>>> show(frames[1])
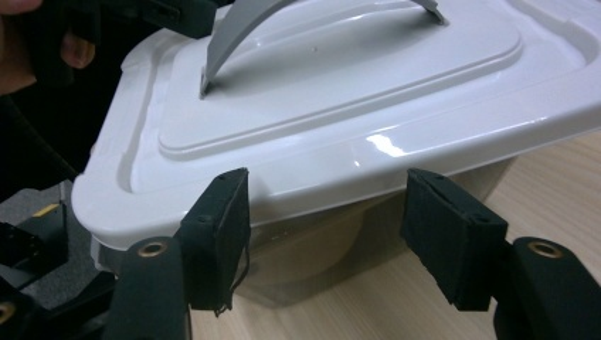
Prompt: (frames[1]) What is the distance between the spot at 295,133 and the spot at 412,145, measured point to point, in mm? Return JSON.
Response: {"answer_mm": 56}

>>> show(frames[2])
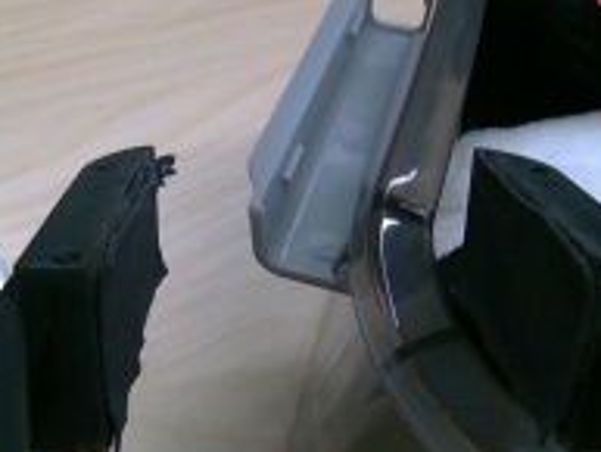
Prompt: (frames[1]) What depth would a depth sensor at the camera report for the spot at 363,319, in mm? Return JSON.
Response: {"answer_mm": 205}

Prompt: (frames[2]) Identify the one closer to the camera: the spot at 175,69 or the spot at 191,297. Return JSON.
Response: {"answer": "spot at 191,297"}

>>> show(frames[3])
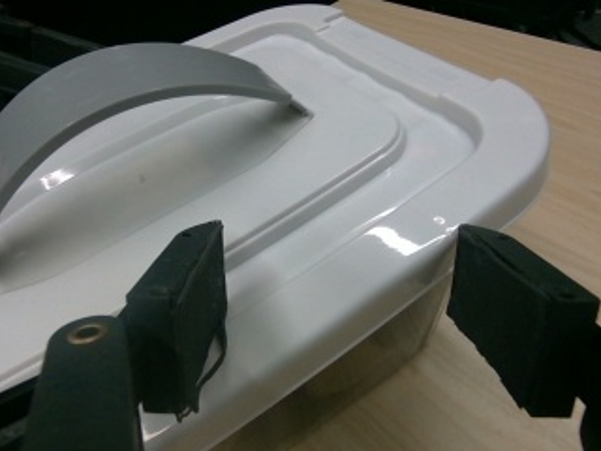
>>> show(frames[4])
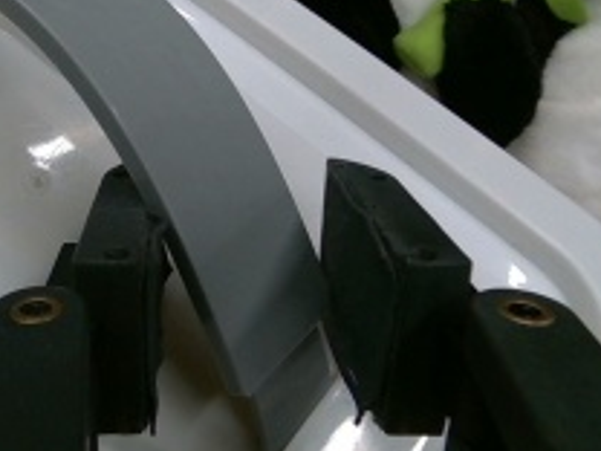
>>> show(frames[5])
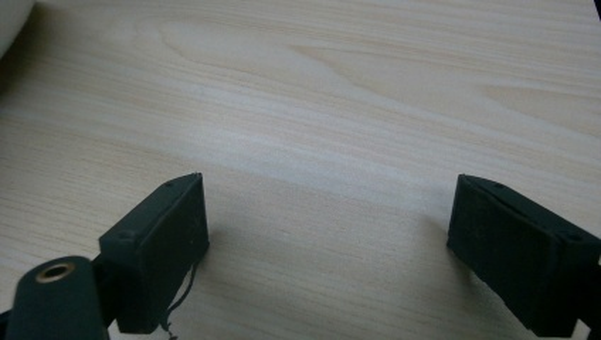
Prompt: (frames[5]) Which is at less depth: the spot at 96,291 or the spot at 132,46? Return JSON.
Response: {"answer": "spot at 96,291"}

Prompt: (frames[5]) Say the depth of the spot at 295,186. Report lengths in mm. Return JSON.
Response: {"answer_mm": 114}

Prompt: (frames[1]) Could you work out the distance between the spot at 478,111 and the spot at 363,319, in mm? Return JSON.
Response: {"answer_mm": 153}

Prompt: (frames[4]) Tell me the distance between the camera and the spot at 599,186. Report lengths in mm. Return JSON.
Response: {"answer_mm": 238}

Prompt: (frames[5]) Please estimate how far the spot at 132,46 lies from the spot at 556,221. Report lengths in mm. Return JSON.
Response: {"answer_mm": 176}

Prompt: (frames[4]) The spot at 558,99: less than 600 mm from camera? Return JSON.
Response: {"answer": true}

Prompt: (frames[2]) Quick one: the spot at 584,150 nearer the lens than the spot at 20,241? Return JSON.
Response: {"answer": true}

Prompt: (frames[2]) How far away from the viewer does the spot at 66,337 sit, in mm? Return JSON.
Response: {"answer_mm": 74}

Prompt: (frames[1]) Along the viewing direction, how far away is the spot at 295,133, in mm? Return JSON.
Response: {"answer_mm": 147}

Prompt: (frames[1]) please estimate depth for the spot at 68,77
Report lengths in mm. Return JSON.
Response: {"answer_mm": 220}

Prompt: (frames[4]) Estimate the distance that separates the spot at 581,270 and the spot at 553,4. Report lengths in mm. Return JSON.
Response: {"answer_mm": 113}

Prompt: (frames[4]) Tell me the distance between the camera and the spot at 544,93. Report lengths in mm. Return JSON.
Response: {"answer_mm": 242}

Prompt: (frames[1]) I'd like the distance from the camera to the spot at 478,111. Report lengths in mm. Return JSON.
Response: {"answer_mm": 117}

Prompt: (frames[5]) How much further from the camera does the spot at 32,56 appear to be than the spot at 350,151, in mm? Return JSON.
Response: {"answer_mm": 27}

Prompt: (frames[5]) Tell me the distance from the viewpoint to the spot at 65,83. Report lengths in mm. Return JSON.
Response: {"answer_mm": 139}

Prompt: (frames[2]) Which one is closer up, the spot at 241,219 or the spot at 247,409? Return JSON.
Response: {"answer": "spot at 247,409"}

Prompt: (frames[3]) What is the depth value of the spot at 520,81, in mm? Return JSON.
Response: {"answer_mm": 356}

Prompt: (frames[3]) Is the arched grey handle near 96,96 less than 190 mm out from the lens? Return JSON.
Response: {"answer": true}

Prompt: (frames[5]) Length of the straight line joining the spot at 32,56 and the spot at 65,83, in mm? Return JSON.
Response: {"answer_mm": 29}

